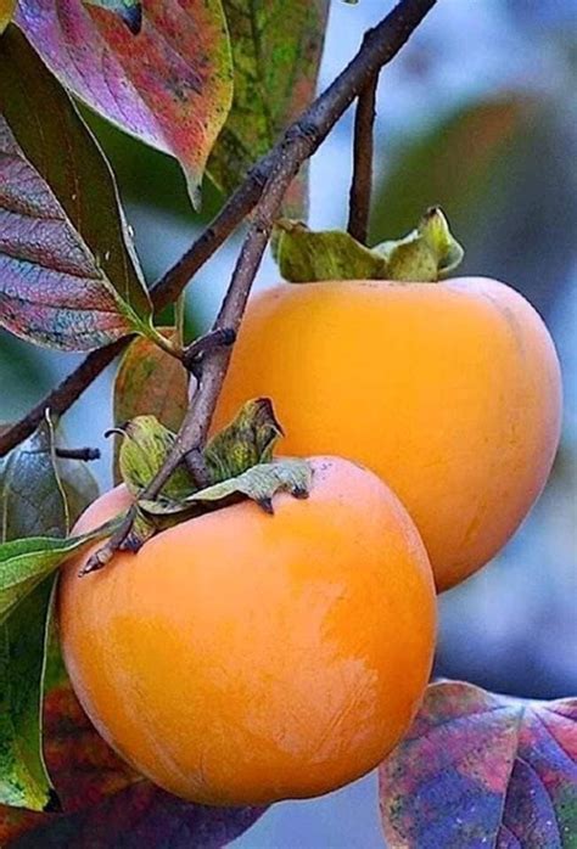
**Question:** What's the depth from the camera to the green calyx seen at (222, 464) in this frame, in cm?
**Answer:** 43.2 centimetres

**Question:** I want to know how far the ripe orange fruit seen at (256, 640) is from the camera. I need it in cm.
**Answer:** 39.7 centimetres

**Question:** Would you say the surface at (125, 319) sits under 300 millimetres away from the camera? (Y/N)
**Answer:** N

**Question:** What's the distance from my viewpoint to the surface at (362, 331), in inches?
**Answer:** 18.0 inches

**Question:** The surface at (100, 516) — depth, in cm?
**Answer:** 42.8 centimetres

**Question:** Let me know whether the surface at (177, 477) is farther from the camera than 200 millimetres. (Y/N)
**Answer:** Y

